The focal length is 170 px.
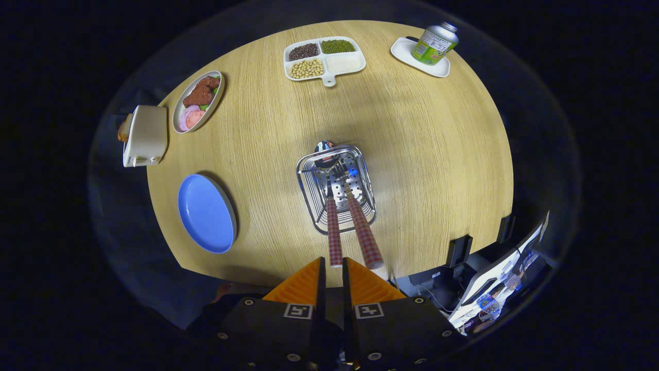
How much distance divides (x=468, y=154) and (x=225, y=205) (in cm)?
48.6

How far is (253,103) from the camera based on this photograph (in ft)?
0.90

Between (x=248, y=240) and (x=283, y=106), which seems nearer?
(x=283, y=106)

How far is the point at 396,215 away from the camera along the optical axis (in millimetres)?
279

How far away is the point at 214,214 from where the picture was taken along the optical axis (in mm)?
320

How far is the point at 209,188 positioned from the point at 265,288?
1.043 feet

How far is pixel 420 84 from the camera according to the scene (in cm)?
22.6

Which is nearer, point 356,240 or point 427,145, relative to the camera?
point 427,145

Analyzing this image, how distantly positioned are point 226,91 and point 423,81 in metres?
0.44

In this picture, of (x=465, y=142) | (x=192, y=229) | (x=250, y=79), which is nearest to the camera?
(x=465, y=142)

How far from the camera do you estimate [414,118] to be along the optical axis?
24.5cm

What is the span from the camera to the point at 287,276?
0.34 m

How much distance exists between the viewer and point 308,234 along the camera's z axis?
30.7 centimetres

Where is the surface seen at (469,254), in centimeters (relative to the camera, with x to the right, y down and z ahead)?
(32.7, 17.0, 27.8)

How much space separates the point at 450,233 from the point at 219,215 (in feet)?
1.64

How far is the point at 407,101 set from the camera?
0.24m

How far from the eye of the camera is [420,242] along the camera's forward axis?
11.19 inches

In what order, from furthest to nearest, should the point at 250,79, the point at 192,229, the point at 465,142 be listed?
the point at 192,229 → the point at 250,79 → the point at 465,142

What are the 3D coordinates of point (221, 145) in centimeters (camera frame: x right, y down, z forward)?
(-24.6, -11.7, 29.8)

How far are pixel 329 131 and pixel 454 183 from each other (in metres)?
0.25

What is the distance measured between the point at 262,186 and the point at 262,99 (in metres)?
0.20

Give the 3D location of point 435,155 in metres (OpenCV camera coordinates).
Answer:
(0.179, -0.074, 0.252)

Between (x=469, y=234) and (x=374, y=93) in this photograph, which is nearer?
(x=374, y=93)
